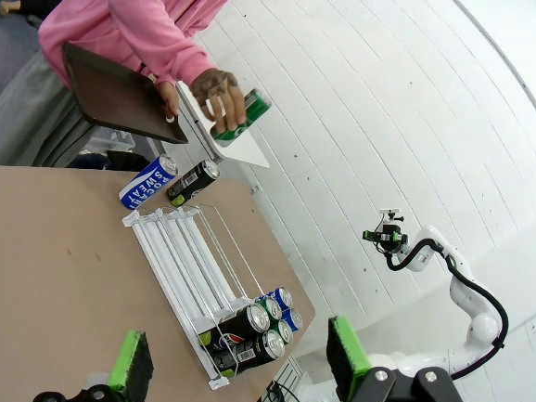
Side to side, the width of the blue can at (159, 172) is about 5.1 cm.
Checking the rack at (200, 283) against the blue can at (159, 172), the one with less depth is the blue can.
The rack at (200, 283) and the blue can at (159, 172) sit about 26.1 cm from each other.
